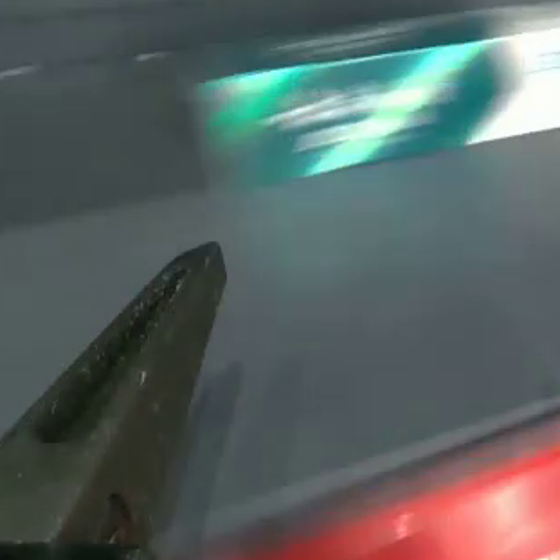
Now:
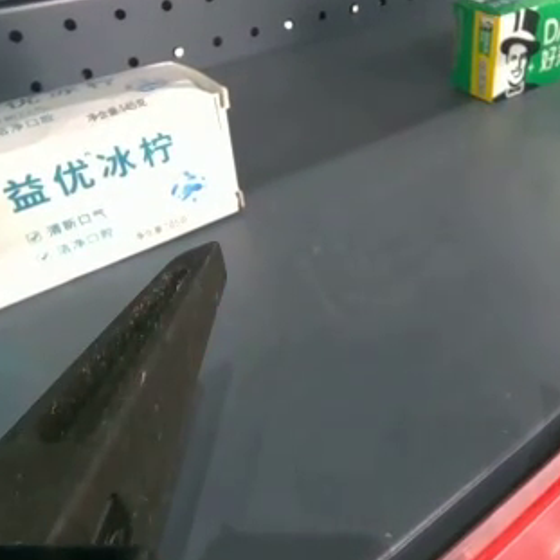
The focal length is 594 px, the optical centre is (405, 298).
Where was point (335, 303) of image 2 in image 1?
out of view
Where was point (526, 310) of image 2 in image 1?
out of view
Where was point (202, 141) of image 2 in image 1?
out of view
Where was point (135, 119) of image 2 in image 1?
out of view
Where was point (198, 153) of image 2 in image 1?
out of view
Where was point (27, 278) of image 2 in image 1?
[521, 121]
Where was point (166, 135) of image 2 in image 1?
out of view
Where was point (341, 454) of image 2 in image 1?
out of view
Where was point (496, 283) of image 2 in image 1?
out of view
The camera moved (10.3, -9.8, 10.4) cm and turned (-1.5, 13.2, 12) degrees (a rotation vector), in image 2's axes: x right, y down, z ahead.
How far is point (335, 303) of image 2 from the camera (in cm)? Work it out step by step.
In image 1: out of view, so can't triangulate
Depth ~ 21.9 cm
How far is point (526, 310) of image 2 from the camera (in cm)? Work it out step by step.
In image 1: out of view, so can't triangulate
Depth ~ 21.9 cm
